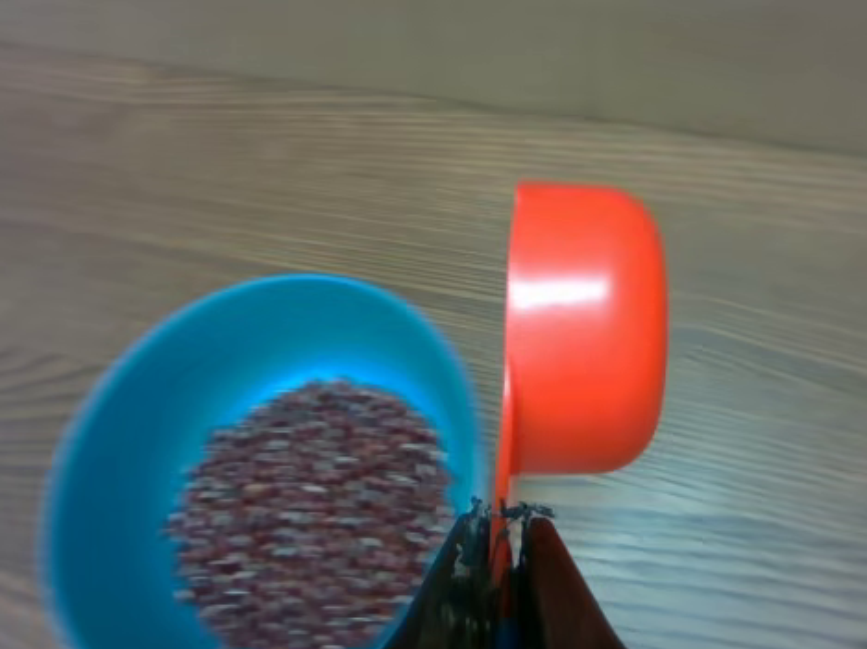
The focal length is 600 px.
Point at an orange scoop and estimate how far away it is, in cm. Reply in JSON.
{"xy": [588, 298], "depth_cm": 10.2}
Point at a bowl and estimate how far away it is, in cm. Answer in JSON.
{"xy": [285, 330], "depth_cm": 28.1}
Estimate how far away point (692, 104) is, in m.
0.393
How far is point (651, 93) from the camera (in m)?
0.394
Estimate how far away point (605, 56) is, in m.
0.378
